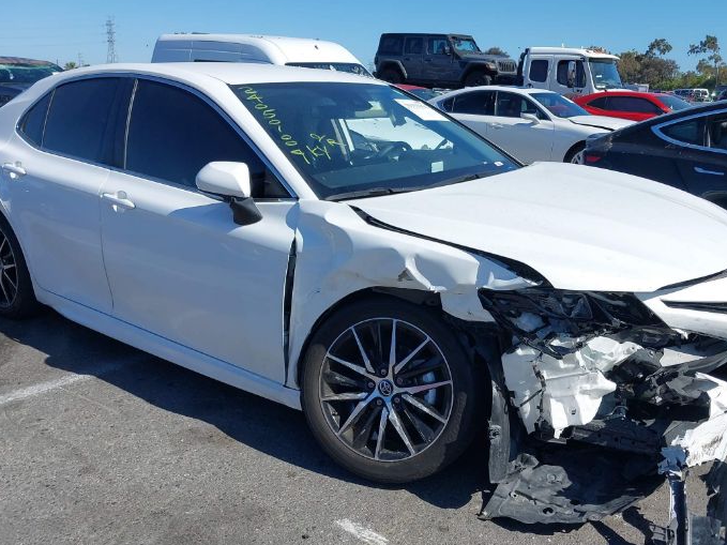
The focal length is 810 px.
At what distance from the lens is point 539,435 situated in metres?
3.00

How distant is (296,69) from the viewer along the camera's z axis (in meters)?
4.69

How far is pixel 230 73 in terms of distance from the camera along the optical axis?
4286 mm

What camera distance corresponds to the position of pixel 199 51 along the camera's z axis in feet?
35.1

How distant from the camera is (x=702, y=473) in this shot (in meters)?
3.46

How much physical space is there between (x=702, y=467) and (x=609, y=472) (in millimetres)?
634

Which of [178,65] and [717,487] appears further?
[178,65]

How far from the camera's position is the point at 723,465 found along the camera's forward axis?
2875 mm

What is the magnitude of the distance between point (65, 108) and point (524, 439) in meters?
3.34

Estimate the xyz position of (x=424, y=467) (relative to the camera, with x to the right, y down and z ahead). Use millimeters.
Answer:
(245, 781, 3209)

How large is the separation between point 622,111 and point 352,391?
14240 mm

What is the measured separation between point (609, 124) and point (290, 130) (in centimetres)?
914

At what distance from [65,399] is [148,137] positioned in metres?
1.44

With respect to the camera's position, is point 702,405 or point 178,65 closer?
point 702,405

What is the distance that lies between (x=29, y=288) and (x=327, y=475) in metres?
2.60

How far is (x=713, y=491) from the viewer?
2.83 m

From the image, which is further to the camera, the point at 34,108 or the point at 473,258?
the point at 34,108

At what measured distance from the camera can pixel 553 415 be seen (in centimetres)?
290

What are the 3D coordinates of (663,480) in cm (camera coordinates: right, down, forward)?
(118, 82, 314)

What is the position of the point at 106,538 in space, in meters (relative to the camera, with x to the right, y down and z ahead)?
(-0.97, 1.00, 3.04)

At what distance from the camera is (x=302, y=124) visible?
3944mm
